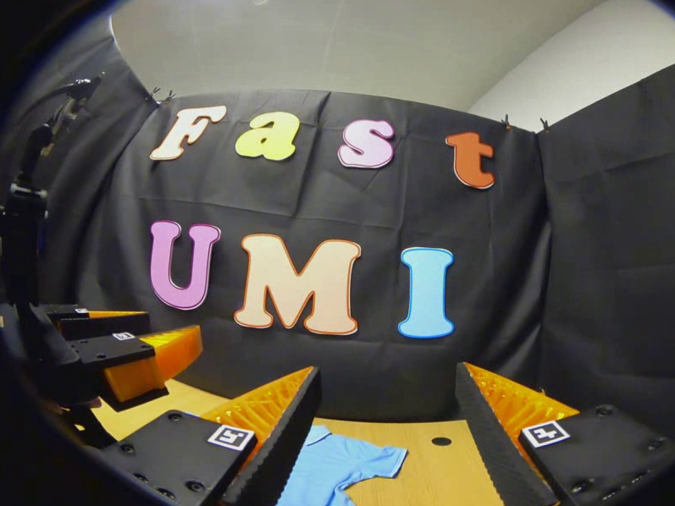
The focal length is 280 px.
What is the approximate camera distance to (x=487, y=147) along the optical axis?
0.924 meters

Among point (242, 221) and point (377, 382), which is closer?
point (377, 382)

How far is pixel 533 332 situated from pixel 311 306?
75.1cm

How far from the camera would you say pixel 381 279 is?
0.782 metres

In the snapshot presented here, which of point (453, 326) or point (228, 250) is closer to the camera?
point (453, 326)

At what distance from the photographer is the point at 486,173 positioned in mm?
890

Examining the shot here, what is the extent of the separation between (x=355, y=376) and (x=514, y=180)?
3.299 feet

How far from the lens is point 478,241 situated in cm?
79.7

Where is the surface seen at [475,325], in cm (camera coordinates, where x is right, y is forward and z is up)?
(41.1, 71.7, -25.7)

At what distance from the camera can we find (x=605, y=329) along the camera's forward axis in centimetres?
44.9

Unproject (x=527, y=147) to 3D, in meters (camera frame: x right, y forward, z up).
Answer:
(0.842, 0.921, 0.560)

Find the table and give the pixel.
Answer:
(433,486)

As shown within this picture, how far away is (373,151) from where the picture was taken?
0.918 metres

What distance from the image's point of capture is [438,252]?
78.8cm

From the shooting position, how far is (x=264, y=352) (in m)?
0.728

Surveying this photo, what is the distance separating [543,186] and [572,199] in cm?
18.2

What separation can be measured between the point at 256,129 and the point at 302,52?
1.822 m

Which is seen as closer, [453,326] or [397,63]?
[453,326]
